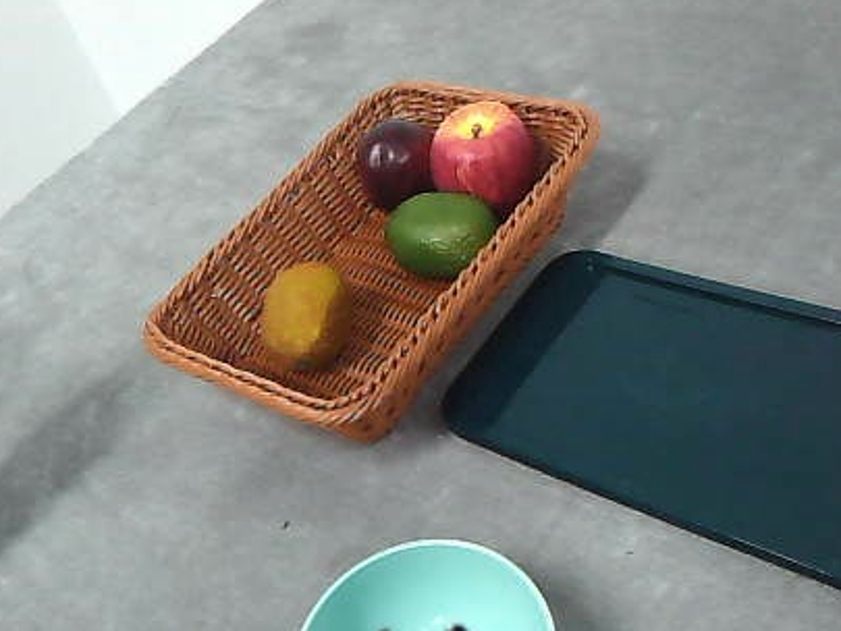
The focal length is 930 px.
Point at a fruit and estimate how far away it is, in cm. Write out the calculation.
Pixel: (439, 231)
Edges: (404, 267), (468, 196)
Apparent size = √((468 − 404)² + (267 − 196)²) = 96 px
True size ≈ 6.0 cm
Depth = focal length × true size / apparent size = 930 × 6.0 / 96 = 58.1 cm
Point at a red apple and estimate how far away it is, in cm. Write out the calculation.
Pixel: (480, 156)
Edges: (469, 194), (506, 106)
Apparent size = √((506 − 469)² + (194 − 106)²) = 95 px
True size ≈ 6.4 cm
Depth = focal length × true size / apparent size = 930 × 6.4 / 95 = 62.7 cm
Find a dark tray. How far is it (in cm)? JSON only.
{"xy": [800, 432], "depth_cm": 48.8}
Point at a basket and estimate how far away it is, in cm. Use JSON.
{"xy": [320, 218], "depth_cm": 66.5}
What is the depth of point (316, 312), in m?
0.572
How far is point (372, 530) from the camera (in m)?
0.525
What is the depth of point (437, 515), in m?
0.520
